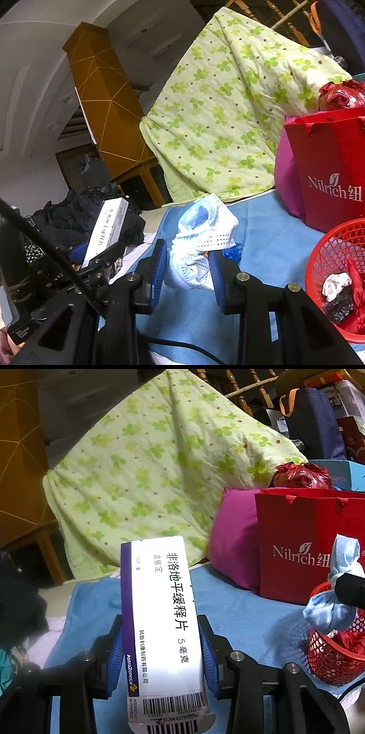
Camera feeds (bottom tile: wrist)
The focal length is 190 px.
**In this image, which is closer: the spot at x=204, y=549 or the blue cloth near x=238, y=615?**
blue cloth near x=238, y=615

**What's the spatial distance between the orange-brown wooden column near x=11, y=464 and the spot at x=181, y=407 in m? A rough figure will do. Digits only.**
1.08

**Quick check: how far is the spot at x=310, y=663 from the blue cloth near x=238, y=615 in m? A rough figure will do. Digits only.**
0.27

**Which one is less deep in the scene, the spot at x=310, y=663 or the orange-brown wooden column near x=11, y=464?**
spot at x=310, y=663

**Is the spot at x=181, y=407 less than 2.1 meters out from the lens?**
yes

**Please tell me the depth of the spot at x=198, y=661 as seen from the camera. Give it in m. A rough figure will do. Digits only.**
0.09

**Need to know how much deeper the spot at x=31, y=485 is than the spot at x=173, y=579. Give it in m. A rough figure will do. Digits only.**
0.74

